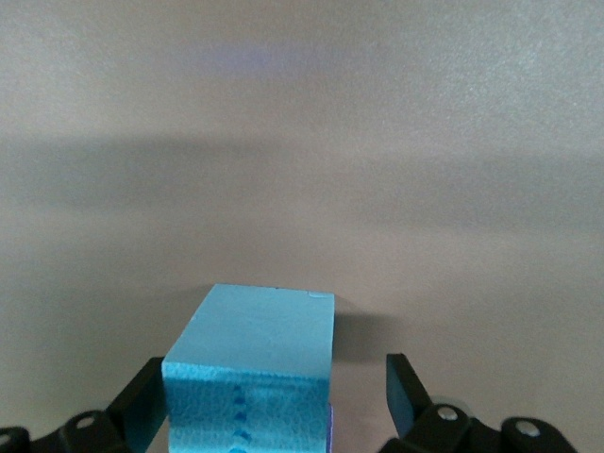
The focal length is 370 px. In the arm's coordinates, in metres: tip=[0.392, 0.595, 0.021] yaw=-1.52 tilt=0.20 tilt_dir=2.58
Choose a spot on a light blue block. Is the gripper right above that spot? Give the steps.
Light blue block: at (254, 370)
Going straight down, the gripper lands at: (280, 361)
Offset right in the image: about -0.002 m
Offset up in the image: about 0.024 m (measured in the arm's xy plane; from this camera angle, the point appears below the landing spot)
Image right, in the arm's axes = (cos(yaw), sin(yaw)) = (cos(-1.52), sin(-1.52)) = (0.051, -0.999)
Image up, in the arm's axes = (-sin(yaw), cos(yaw)) = (0.999, 0.051)
Move = offset right * image right + offset up * image up = -0.002 * (0.051, -0.999) + 0.024 * (0.999, 0.051) = (0.024, 0.003) m
Goal = tip + move = (0.392, 0.595) + (0.024, 0.003) = (0.416, 0.598) m
Length of the move = sqrt(0.024^2 + 0.003^2) = 0.024 m
Lined up (within 0.02 m)? 0.024 >= 0.02, so no
